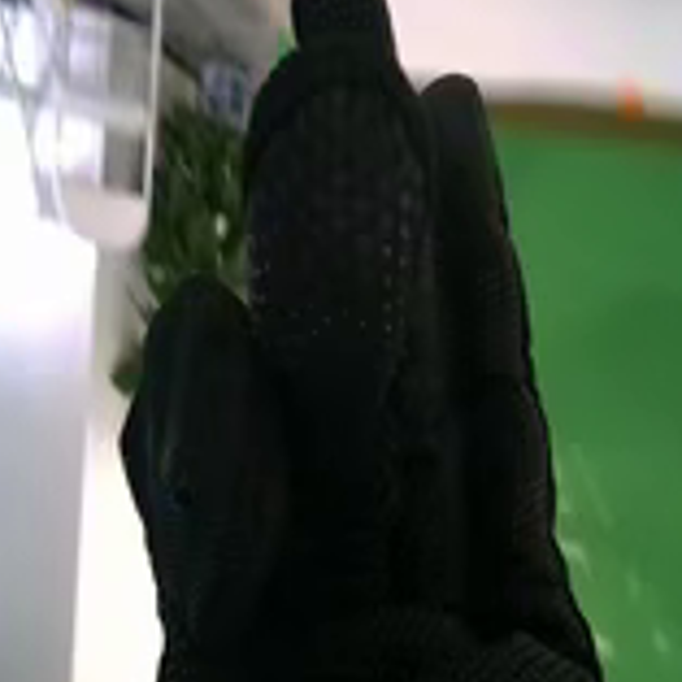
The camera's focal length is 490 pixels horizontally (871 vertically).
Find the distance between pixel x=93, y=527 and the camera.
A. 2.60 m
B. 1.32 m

A

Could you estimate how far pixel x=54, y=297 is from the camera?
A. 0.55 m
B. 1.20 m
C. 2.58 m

C

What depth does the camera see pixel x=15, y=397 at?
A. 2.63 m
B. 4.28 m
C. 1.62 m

A

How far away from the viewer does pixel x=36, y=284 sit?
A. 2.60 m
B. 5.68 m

A

